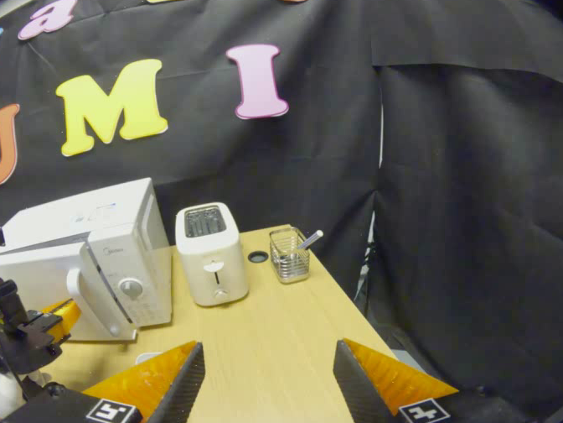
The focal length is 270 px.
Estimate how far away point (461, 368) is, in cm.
59.7
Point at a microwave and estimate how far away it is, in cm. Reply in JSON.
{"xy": [87, 253], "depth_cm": 35.8}
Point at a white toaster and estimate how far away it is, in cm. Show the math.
Position in the image: (207, 230)
Opposite edges: (181, 259), (241, 249)
Apparent size = √((241 − 181)² + (259 − 249)²) = 61 px
Real size ≈ 11.5 cm
Distance = focal length × real size ÷ apparent size = 270 × 11.5 ÷ 61 = 50.9 cm
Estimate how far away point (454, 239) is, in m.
0.625
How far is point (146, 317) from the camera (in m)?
0.466
